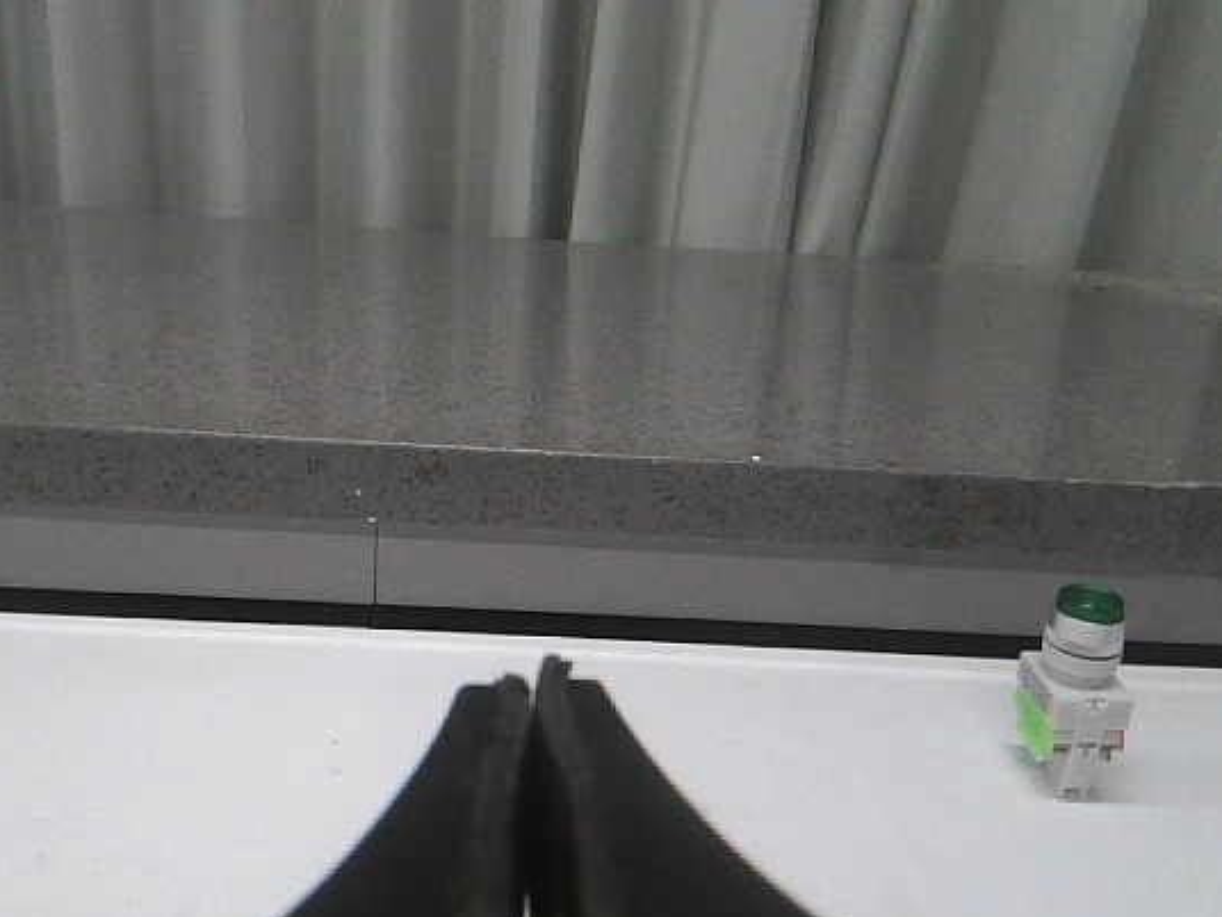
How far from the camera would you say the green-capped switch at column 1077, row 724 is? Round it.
Somewhere near 43 centimetres.
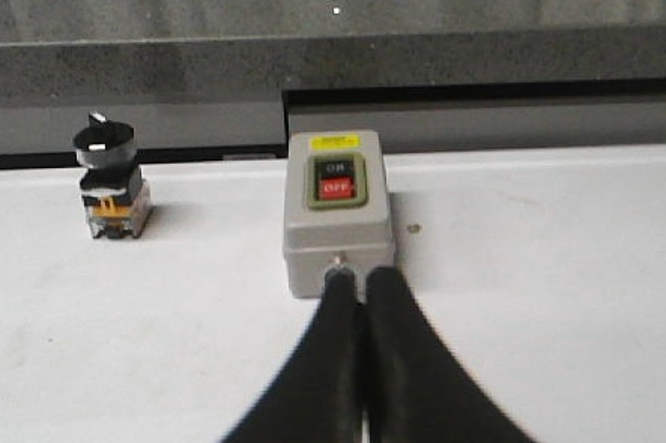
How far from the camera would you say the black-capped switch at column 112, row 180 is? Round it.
Somewhere near 44 centimetres.
